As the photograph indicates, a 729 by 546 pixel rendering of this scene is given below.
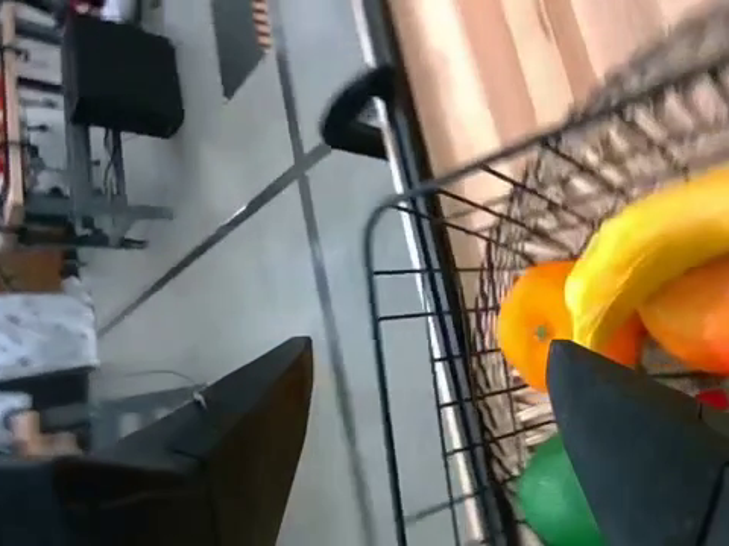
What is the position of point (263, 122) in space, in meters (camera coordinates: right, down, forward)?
(-0.428, -0.646, 2.131)

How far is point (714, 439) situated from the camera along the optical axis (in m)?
0.060

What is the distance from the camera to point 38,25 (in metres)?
2.934

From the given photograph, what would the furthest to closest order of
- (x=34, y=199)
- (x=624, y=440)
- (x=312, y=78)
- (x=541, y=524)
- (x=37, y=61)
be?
(x=37, y=61), (x=34, y=199), (x=312, y=78), (x=541, y=524), (x=624, y=440)

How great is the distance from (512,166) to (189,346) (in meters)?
2.726

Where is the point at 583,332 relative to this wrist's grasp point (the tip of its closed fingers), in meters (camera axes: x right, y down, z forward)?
(0.073, 0.005, 0.086)

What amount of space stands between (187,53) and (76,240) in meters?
1.180

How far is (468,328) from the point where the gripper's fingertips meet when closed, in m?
0.246

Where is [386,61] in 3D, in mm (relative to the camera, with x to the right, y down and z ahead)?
(18, -169, 392)

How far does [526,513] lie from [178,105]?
298.2 centimetres

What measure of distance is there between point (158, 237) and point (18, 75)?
1.091m

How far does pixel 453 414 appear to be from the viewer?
349 mm

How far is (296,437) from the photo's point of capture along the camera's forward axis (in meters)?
0.093

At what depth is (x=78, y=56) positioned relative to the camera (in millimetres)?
2573

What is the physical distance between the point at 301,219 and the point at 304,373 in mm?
1850

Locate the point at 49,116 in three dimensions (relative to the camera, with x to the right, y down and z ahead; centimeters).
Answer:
(-167.8, -83.9, 271.1)

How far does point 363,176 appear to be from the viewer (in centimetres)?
162.9

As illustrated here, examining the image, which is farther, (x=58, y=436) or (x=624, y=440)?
(x=58, y=436)

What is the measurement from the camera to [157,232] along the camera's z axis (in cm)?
310.3

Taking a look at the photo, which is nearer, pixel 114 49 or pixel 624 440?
pixel 624 440

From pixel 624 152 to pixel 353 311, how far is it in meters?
1.451

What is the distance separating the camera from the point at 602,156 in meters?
0.278

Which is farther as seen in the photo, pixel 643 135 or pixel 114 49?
pixel 114 49

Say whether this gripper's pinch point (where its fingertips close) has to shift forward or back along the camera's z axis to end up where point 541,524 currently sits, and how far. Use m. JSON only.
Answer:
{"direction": "forward", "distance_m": 0.135}

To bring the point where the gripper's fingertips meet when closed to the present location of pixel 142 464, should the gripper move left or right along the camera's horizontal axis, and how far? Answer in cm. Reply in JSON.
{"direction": "left", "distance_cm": 4.2}

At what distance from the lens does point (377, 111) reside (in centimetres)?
40.2

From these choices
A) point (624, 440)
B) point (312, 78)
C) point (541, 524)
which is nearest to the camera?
point (624, 440)
